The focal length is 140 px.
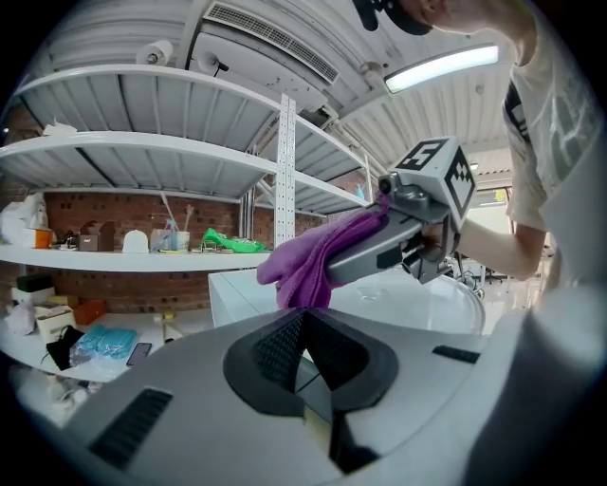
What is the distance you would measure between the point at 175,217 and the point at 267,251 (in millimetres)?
788

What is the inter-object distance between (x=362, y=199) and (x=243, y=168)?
0.977 meters

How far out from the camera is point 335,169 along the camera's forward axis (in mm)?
1418

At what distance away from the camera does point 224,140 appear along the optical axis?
0.893 meters

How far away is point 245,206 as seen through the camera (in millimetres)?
1094

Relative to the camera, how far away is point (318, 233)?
0.442 feet

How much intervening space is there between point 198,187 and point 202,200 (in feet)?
0.549

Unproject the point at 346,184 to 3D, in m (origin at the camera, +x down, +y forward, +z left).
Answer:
(-0.926, 2.280, -0.735)

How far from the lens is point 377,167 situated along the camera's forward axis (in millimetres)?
2380

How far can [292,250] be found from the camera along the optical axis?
133mm

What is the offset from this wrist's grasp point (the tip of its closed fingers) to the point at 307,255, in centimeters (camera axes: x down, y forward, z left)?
(-3.9, 1.6, 0.4)

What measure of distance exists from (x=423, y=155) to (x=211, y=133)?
1.257m

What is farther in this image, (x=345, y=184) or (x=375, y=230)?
(x=345, y=184)

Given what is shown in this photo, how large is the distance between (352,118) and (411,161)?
2.138m

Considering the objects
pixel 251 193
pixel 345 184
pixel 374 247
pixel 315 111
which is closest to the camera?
pixel 374 247

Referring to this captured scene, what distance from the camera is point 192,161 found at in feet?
1.686

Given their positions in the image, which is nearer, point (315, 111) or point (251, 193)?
point (251, 193)

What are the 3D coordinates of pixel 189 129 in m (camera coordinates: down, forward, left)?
(-0.773, 0.694, 0.802)

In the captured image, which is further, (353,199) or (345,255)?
(353,199)

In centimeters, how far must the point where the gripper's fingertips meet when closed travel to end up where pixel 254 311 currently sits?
8.0

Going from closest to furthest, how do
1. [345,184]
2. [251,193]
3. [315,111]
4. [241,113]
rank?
[241,113] → [251,193] → [315,111] → [345,184]

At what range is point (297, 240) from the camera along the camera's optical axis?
13.8cm

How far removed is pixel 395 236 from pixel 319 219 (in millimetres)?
1702

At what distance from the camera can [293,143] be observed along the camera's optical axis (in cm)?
70.9

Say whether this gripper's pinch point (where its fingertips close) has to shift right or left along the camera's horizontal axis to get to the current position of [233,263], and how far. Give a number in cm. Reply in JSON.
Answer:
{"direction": "left", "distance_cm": 26.3}

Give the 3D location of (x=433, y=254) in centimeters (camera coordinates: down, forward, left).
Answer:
(1.6, 11.5, -13.3)

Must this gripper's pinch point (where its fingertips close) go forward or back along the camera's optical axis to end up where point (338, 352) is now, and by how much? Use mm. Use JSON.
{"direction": "back", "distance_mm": 45}
